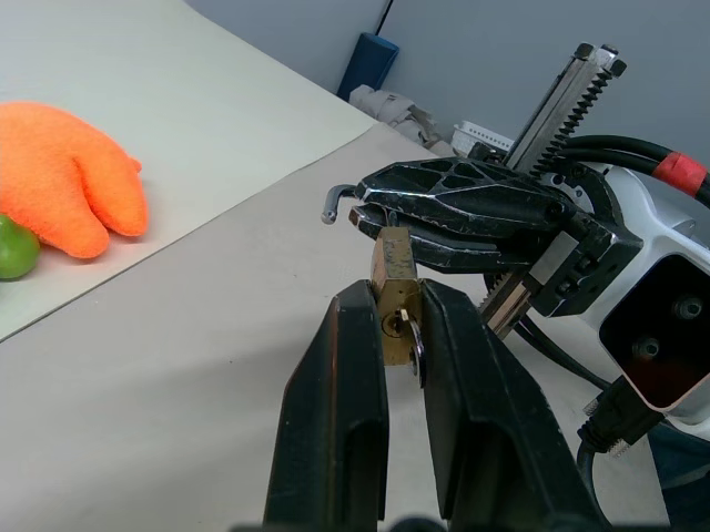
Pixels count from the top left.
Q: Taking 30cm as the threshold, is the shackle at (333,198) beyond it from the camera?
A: No
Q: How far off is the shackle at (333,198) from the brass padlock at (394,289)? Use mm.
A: My estimate is 58mm.
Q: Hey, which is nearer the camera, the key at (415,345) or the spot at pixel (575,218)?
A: The key at (415,345).
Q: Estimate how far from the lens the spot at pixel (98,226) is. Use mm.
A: I'd estimate 246mm.
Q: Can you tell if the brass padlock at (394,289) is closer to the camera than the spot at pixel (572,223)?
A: Yes
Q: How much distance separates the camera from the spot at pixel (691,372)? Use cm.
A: 12.2cm.
